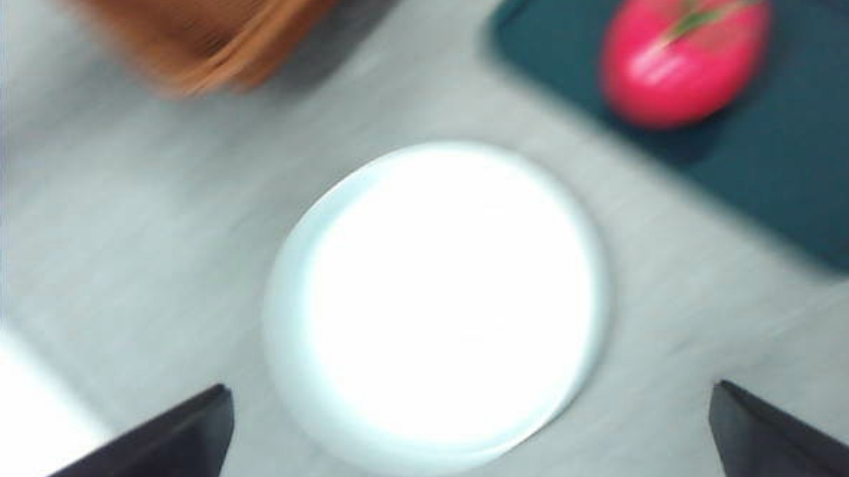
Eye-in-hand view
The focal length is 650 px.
Judged from the camera's view, is the sentence 'the tomato @ (685, 41) is not on the gripper's left' false or true?
(A) true (B) false
=> A
Which vertical rule-of-thirds line is the dark tray @ (816, 152) nearer to: left or right?
(A) right (B) left
=> A
Cropping away the half of the image with the tomato @ (685, 41), which half would be kept, left or right?
(A) left (B) right
=> A
Would the centre of the photo get closer to the dark tray @ (816, 152) if the dark tray @ (816, 152) were nudged slightly leftward?
(A) yes (B) no
=> A
